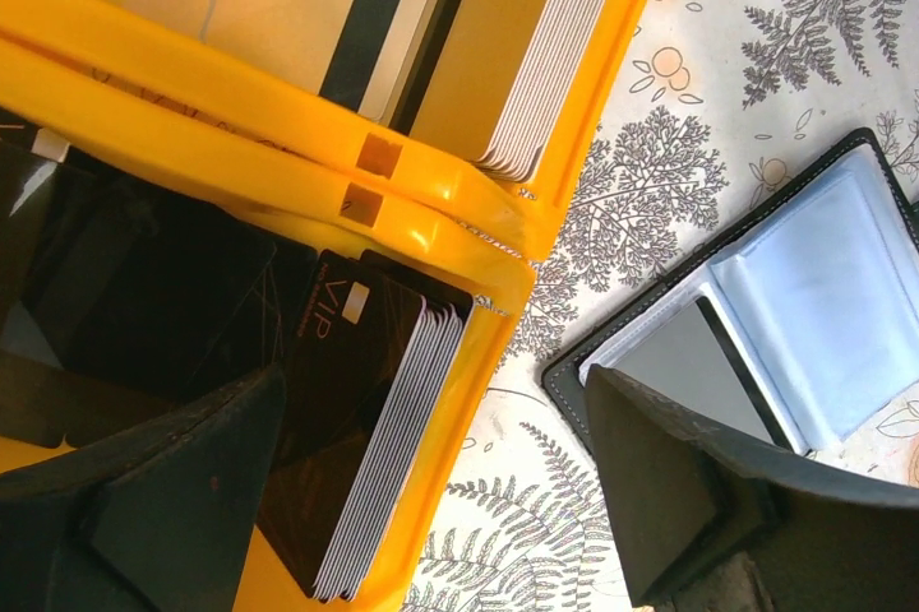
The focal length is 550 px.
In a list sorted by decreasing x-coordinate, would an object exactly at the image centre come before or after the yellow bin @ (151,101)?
before
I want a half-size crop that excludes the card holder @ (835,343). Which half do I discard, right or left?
right
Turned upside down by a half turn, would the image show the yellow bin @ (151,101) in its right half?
yes
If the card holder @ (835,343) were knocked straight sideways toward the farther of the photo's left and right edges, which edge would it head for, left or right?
left
